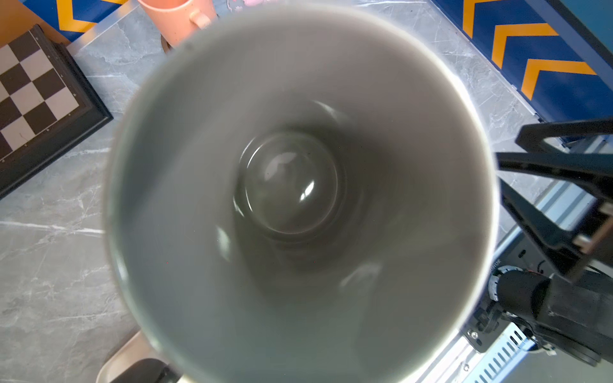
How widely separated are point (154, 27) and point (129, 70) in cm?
8.4

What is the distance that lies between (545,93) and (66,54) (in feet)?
2.806

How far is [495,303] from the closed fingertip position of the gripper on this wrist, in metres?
0.414

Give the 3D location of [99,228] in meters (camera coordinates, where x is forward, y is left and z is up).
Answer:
(0.338, 0.314, -0.059)

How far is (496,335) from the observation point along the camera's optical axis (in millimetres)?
338

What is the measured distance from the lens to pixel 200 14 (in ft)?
0.922

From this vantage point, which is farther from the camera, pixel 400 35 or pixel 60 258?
pixel 60 258

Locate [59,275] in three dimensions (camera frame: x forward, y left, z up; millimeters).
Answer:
(329, 368, -126)

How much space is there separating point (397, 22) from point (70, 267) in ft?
2.191

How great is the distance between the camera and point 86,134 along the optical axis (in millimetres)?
347

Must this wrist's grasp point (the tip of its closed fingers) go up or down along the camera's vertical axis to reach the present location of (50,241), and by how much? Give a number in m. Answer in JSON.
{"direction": "down", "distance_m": 0.027}

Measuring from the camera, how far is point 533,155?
12.5 centimetres

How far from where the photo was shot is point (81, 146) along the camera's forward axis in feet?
1.148

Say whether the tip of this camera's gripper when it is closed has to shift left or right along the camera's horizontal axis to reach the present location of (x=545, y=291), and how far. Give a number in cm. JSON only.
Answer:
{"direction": "right", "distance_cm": 32.2}

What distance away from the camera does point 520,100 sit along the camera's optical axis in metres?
0.385

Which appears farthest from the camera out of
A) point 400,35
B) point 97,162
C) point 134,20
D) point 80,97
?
point 134,20

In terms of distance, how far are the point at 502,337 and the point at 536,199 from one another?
22.1cm

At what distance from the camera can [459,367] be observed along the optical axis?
0.334 metres

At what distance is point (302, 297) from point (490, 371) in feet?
1.472

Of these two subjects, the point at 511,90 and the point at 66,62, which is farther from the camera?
the point at 511,90

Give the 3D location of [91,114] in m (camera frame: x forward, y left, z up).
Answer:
(0.330, 0.319, 0.105)

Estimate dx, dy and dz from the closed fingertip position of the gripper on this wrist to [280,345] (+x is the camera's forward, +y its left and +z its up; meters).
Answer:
(-0.028, 0.005, 0.005)

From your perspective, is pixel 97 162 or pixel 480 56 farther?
pixel 480 56

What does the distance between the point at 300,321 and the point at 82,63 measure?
1.729 ft

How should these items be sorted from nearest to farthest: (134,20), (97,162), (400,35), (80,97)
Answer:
(400,35)
(80,97)
(97,162)
(134,20)

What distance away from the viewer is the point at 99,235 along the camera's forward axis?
1.106 feet

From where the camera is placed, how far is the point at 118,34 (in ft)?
1.219
